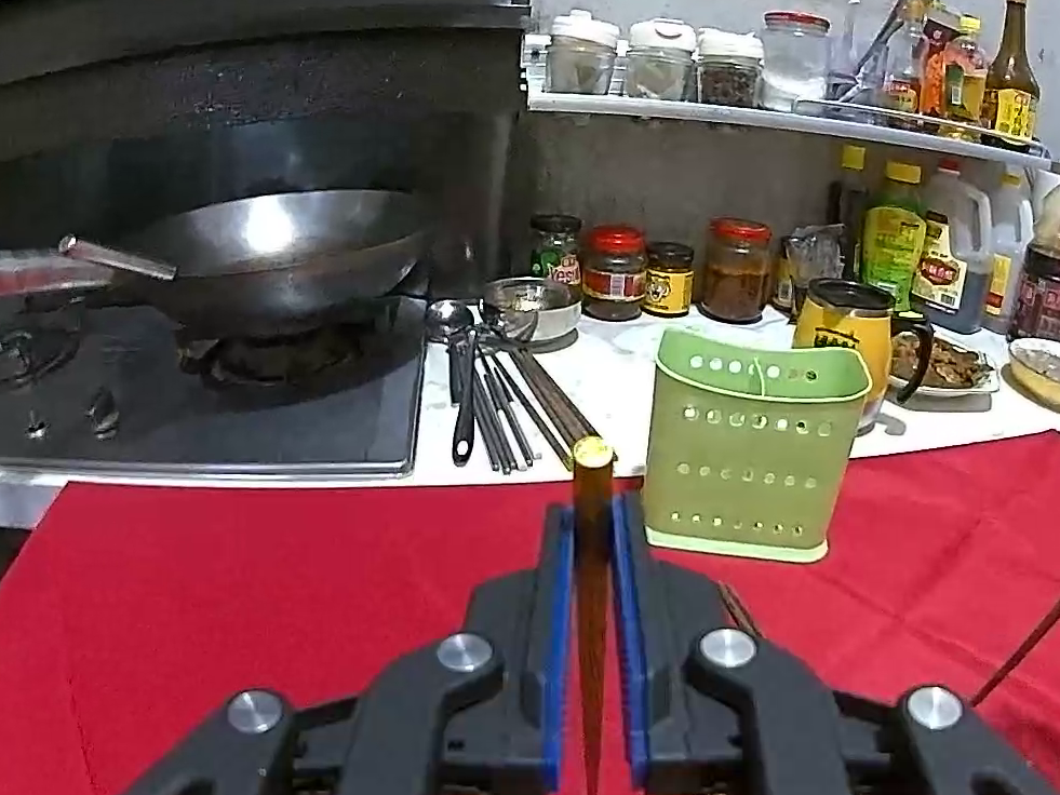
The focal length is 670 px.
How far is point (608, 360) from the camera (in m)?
0.757
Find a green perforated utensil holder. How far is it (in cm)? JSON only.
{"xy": [751, 433], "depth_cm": 40.7}
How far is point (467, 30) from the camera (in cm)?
74.5
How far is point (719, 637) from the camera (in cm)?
8.0
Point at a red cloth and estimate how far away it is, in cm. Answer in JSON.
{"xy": [145, 604], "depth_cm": 34.0}
